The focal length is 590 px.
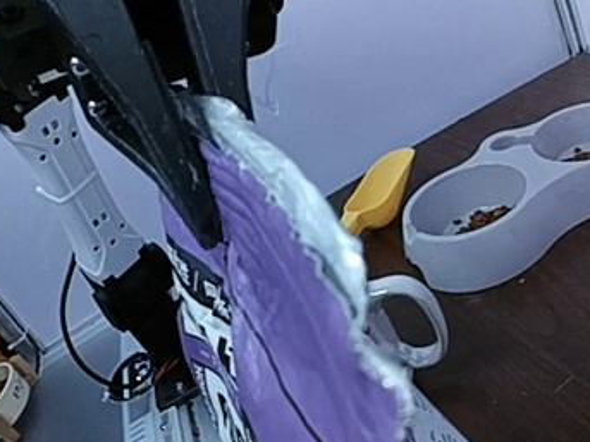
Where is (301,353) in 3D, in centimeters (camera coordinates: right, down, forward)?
(0.1, 2.3, 9.8)

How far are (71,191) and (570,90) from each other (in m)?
0.661

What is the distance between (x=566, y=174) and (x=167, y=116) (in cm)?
46.6

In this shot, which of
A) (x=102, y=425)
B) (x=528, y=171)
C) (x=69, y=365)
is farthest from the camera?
(x=69, y=365)

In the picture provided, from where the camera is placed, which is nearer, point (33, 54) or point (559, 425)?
point (33, 54)

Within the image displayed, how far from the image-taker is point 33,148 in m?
0.460

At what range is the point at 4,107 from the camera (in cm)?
41.0

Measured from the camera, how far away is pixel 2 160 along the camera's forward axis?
737 millimetres

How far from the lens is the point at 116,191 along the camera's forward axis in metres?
0.772

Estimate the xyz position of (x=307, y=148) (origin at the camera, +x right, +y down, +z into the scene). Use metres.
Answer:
(0.017, -0.105, 0.845)

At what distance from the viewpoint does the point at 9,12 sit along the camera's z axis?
0.459ft

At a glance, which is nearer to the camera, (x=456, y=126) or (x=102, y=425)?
(x=102, y=425)

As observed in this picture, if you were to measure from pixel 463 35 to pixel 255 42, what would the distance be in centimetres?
74.0

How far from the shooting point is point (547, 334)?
1.404 feet

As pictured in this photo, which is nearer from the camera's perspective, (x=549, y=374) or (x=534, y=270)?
(x=549, y=374)

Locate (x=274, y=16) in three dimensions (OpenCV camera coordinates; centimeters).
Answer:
(-0.8, -7.1, 19.6)

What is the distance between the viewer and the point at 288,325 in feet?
0.341

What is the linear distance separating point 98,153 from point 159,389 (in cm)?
32.6

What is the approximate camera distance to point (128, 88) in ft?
0.438

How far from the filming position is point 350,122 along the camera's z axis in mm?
850

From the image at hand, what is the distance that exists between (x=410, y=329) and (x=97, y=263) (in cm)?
29.9

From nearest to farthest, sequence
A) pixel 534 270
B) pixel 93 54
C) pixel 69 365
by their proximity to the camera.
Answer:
1. pixel 93 54
2. pixel 534 270
3. pixel 69 365

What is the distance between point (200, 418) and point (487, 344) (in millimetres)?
284
